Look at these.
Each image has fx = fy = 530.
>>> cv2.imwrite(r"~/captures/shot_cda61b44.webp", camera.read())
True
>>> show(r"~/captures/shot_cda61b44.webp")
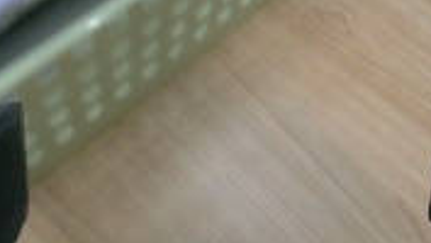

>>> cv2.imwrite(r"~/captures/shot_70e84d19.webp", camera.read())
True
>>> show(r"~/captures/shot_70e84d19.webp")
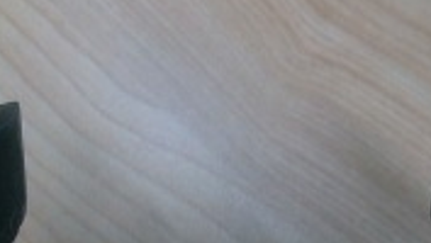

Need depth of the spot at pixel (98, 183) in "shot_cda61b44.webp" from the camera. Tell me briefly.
Somewhere near 218 millimetres.
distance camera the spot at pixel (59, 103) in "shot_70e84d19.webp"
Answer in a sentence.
The camera is 149 millimetres from the spot at pixel (59, 103) in "shot_70e84d19.webp".
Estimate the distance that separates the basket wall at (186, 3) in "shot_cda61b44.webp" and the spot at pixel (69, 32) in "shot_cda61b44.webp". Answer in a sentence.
My estimate is 56 millimetres.
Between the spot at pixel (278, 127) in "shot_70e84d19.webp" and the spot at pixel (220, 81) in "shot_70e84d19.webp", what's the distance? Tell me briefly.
Estimated: 22 millimetres.
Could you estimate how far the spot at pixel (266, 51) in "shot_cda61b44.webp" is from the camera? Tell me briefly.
About 258 millimetres from the camera.
